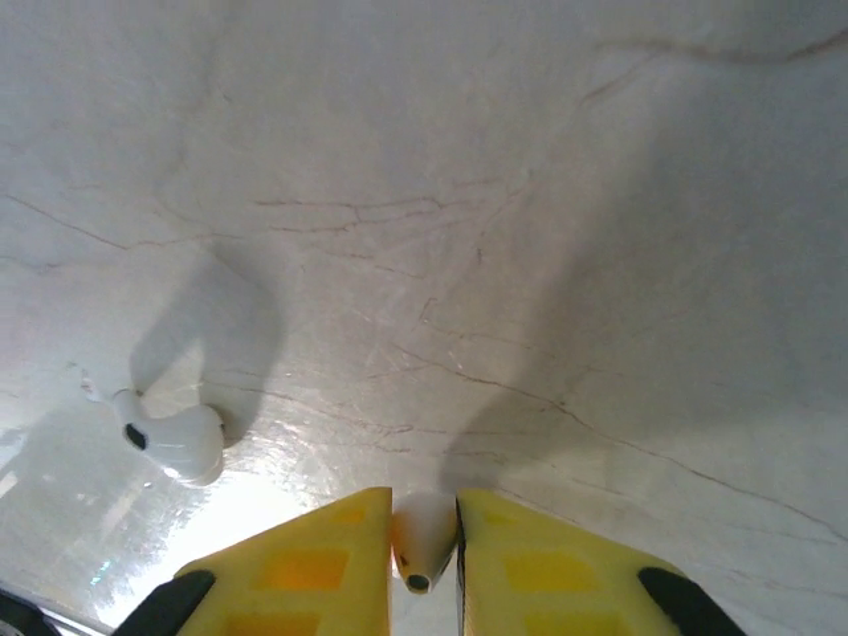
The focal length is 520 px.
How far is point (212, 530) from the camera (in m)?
0.152
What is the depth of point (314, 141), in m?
0.073
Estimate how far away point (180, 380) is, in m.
0.117
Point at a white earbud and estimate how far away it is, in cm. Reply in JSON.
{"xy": [424, 537], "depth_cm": 8.8}
